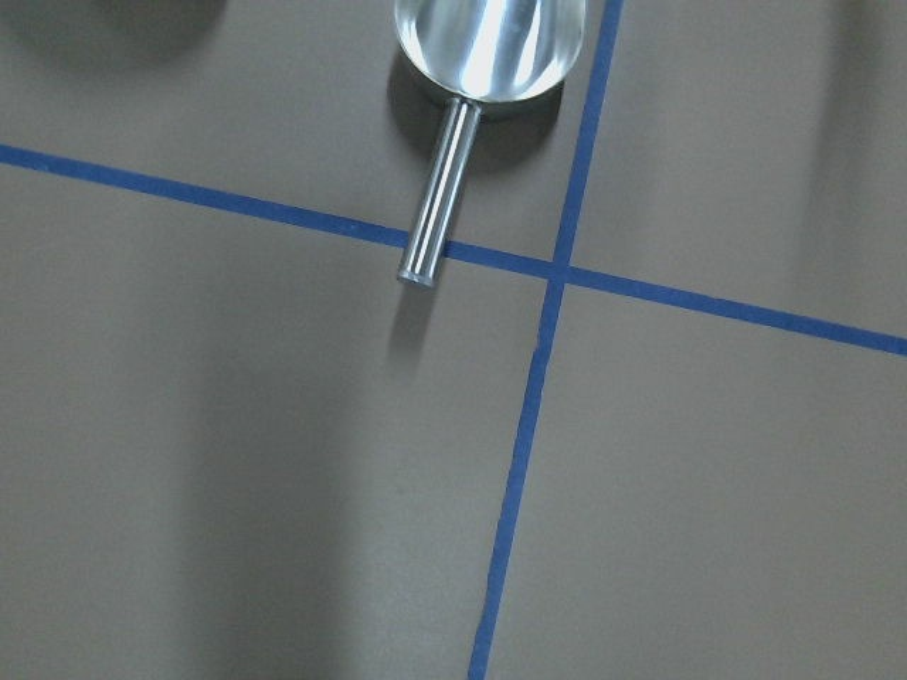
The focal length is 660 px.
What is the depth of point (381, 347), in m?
0.37
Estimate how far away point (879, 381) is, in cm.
38.3
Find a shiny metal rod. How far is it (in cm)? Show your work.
Pixel: (461, 116)
Endpoints: (414, 284), (465, 100)
Apparent size = sqrt((465 - 414)**2 + (284 - 100)**2) = 191 px
Actual size ~ 9.7 cm
Distance = focal length * actual size / apparent size = 660 * 9.7 / 191 = 33.5 cm
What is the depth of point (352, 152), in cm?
36.7
